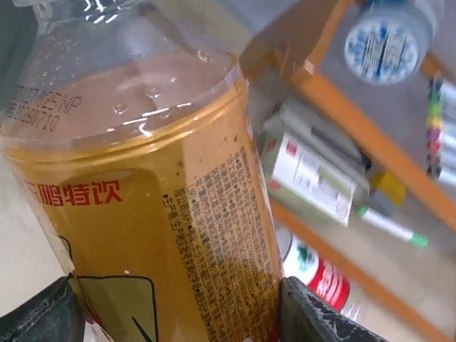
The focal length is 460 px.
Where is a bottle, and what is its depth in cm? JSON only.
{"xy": [122, 123], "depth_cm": 9.5}
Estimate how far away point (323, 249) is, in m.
0.519
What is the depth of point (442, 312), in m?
0.641
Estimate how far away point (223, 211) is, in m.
0.110
